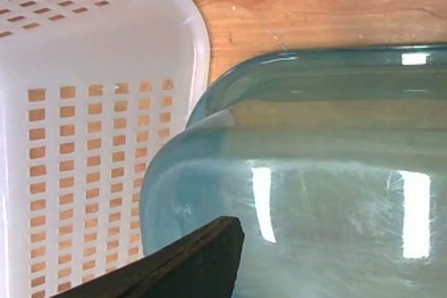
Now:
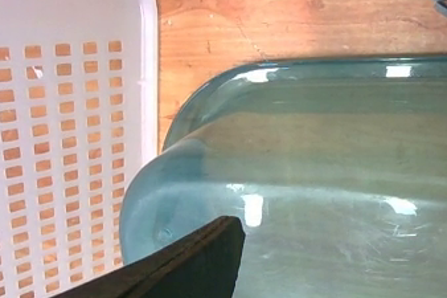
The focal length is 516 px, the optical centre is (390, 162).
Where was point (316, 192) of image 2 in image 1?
[330, 164]
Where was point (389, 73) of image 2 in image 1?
[404, 61]
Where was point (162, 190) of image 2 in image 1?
[181, 164]
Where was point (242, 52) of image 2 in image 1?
[262, 42]
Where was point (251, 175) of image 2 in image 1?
[266, 150]
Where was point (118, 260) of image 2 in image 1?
[135, 246]
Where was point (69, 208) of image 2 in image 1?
[91, 191]
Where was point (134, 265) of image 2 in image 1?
on the gripper
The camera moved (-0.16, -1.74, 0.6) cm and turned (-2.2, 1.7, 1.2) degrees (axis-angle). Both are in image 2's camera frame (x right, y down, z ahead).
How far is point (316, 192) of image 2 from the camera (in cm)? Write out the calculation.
In image 1: (330, 164)
Lens distortion: small
Corrected for the turn = (330, 164) rotated by (2.2, -1.7, -1.2) degrees = (314, 146)
Disparity in y = 146 - 192 = -46 px
Pixels from centre = 146 - 162 = -16 px
Depth = (focal length · move down - pixels from centre · move ahead) / disparity = (516 · (-1.74) - (-16) · 0.6) / (-46) = (-897.84 - (-9.6)) / (-46) = -888.24 / (-46) = 19.3 cm
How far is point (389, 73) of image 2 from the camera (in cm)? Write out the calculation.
In image 1: (404, 61)
Lens distortion: small
Corrected for the turn = (404, 61) rotated by (2.2, -1.7, -1.2) degrees = (386, 40)
Disparity in y = 40 - 73 = -33 px
Pixels from centre = 40 - 162 = -122 px
Depth = (focal length · move down - pixels from centre · move ahead) / disparity = (516 · (-1.74) - (-122) · 0.6) / (-33) = (-897.84 - (-73.2)) / (-33) = -824.64 / (-33) = 25.0 cm
